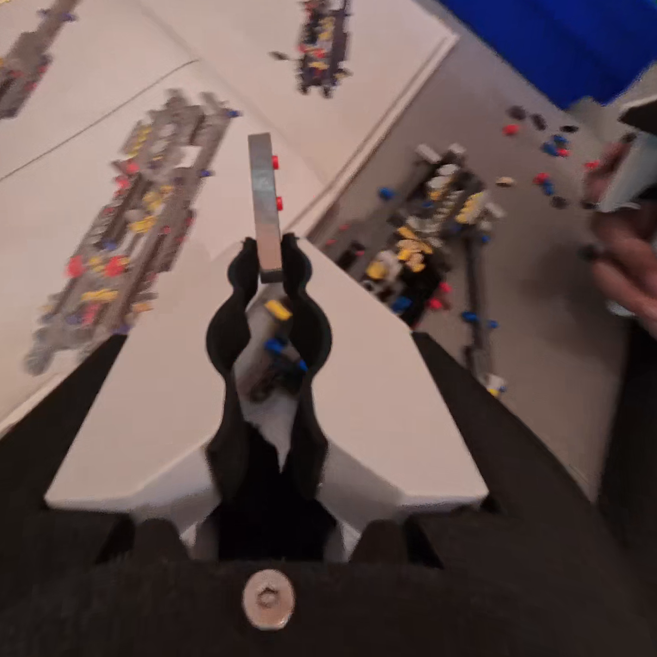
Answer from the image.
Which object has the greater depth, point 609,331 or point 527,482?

Point 609,331

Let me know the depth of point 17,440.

6.8 cm

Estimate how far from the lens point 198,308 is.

10.0 cm

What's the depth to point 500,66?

42.8 cm

